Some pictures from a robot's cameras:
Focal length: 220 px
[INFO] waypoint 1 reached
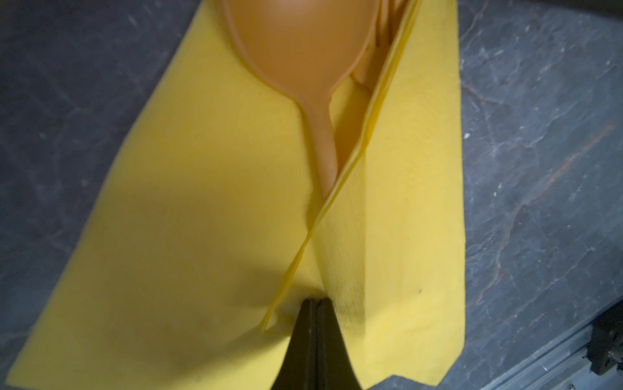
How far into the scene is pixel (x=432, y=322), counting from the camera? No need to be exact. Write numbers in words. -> Twelve centimetres
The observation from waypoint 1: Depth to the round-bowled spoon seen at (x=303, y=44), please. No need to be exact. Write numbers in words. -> Six centimetres
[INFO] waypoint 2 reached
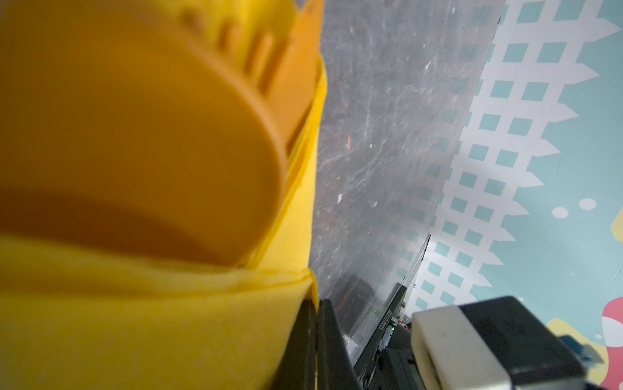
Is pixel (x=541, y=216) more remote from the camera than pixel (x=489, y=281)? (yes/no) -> No
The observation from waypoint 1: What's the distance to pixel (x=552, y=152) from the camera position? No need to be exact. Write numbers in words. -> Twelve centimetres
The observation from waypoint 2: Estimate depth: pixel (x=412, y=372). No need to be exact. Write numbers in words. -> Fourteen centimetres
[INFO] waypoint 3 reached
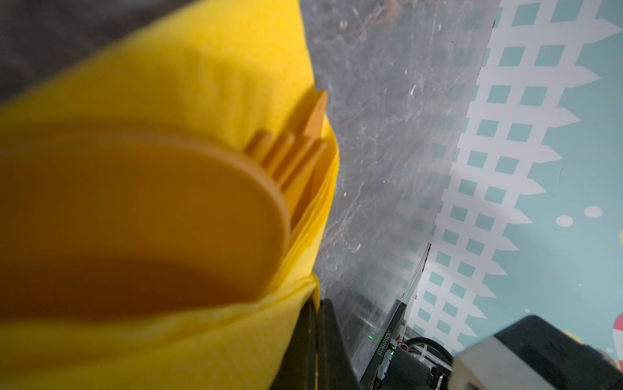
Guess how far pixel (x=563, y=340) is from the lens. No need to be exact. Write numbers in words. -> Nine centimetres
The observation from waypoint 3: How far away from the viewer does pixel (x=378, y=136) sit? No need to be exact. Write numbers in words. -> Eleven centimetres
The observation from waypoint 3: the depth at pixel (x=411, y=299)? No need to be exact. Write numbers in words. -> Fifty-three centimetres
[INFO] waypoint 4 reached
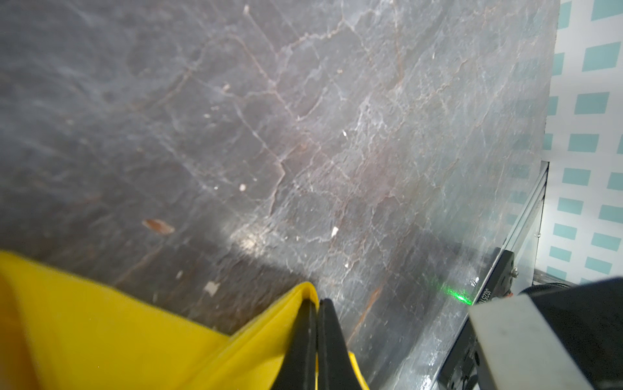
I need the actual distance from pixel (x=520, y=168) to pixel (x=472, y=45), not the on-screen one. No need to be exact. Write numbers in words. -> Twenty-three centimetres
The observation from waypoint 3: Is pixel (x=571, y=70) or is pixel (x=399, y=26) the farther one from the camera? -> Pixel (x=571, y=70)
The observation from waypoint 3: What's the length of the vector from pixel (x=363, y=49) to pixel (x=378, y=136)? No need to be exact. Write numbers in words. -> Four centimetres
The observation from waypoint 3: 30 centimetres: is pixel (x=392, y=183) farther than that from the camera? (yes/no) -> No
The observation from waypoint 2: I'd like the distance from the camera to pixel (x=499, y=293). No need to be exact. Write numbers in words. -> Fifty centimetres
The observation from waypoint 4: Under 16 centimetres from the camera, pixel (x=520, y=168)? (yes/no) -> No
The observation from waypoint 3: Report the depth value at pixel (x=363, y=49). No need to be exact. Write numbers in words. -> Eight centimetres
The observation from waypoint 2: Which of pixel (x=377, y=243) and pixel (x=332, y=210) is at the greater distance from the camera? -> Pixel (x=377, y=243)
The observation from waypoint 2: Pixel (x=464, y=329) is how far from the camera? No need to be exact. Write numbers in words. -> Nine centimetres
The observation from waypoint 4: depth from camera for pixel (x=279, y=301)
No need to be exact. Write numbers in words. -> Nine centimetres
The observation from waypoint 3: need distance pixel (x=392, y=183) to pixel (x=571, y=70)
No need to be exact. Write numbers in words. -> Forty-six centimetres
